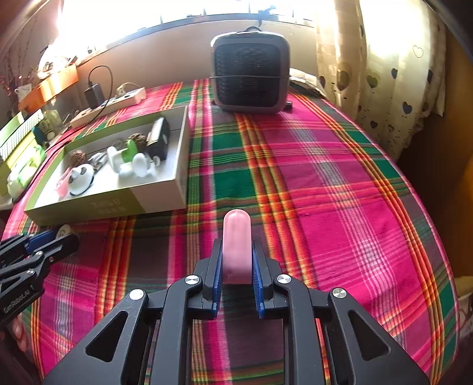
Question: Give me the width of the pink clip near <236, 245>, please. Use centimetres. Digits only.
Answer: 1.8

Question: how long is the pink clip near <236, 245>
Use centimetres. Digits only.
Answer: 4.8

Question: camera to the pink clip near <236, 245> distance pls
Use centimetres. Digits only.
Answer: 10.8

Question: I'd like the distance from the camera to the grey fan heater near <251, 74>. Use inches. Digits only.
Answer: 8.2

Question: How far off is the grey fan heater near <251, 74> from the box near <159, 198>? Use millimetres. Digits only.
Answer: 205

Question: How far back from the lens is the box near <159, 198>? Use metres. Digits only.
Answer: 0.136

